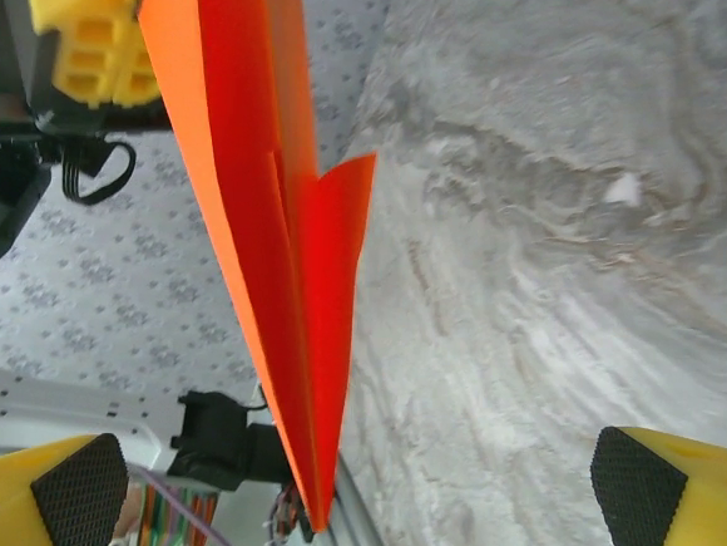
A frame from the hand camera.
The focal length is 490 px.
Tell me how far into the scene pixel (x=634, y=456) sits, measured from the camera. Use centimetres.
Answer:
8.2
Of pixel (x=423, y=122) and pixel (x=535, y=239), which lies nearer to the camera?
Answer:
pixel (x=535, y=239)
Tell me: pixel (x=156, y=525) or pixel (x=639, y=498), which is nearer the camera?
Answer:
pixel (x=639, y=498)
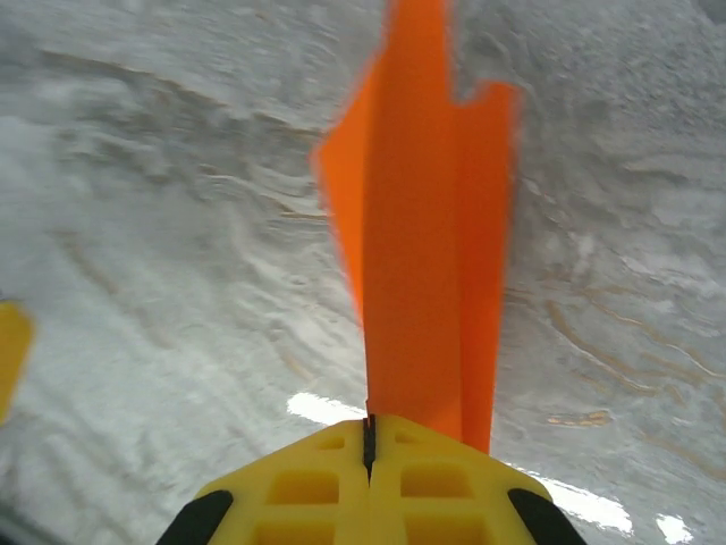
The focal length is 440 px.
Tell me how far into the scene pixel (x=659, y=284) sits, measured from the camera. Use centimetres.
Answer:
16.9
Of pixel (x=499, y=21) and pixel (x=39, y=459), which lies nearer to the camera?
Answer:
pixel (x=499, y=21)
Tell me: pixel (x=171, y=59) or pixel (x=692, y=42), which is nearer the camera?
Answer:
pixel (x=692, y=42)
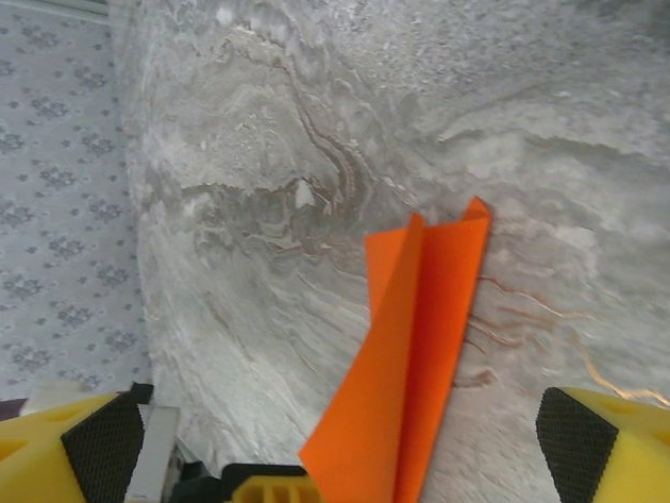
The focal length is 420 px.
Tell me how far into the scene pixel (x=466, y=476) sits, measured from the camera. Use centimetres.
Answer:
18.3
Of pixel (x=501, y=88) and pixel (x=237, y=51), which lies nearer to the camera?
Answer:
pixel (x=501, y=88)
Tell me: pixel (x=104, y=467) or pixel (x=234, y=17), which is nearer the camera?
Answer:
pixel (x=104, y=467)
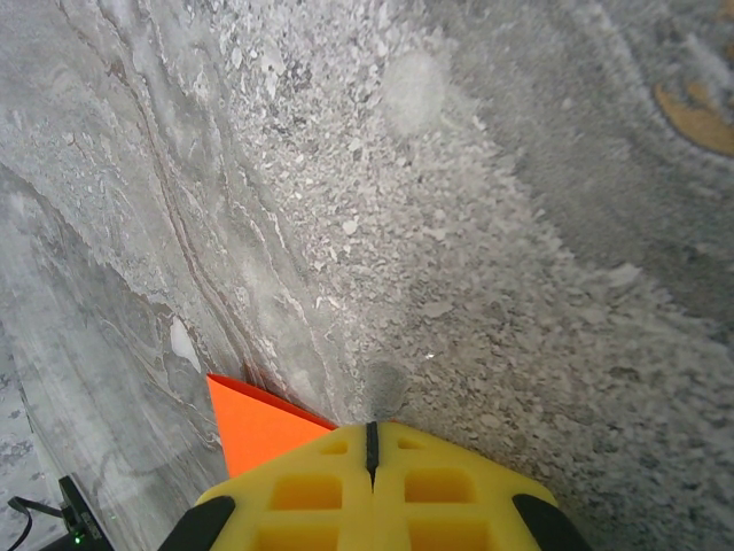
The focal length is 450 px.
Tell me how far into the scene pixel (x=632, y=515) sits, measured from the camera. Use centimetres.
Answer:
6.2
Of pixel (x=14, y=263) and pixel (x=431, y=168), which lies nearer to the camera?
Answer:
pixel (x=431, y=168)
